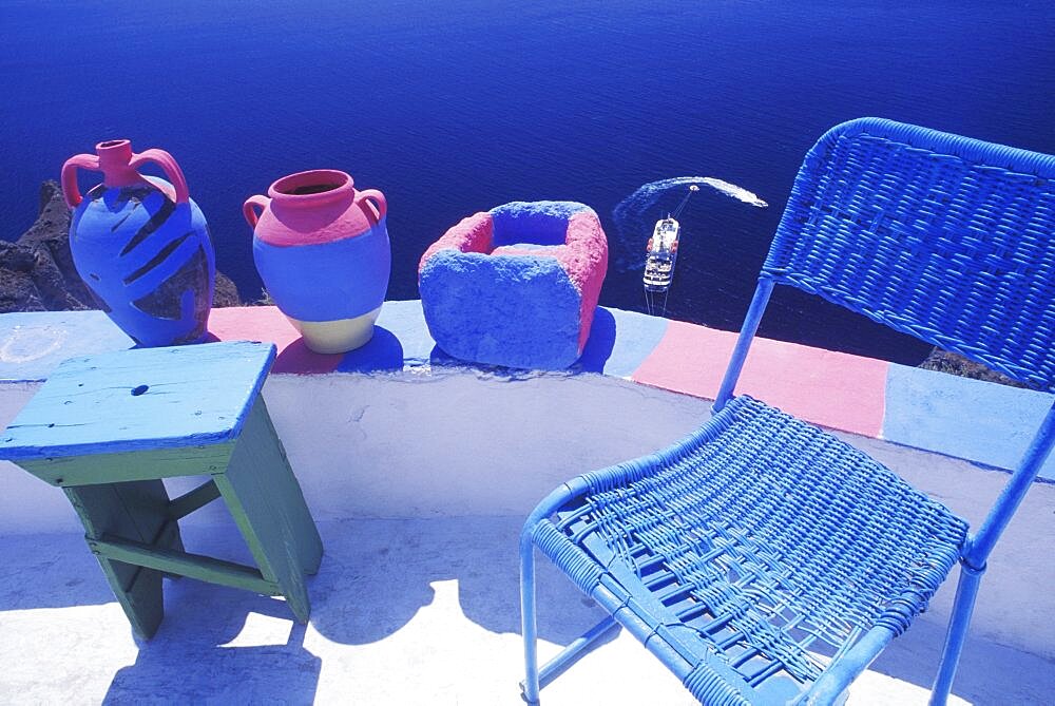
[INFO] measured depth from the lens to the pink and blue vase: 142 cm.
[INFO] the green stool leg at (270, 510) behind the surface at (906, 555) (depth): 33 cm.
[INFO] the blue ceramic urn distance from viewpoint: 144 cm.
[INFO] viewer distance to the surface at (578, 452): 155 cm.
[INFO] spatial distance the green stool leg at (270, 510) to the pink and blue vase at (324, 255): 44 cm.
